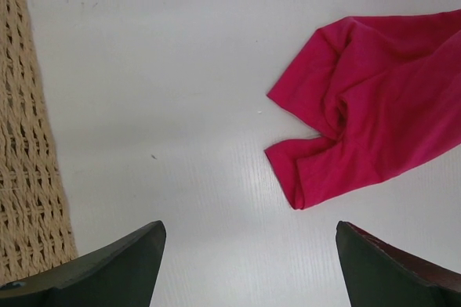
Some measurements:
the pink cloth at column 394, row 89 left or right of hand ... right
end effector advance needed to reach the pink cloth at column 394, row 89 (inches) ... 9.1
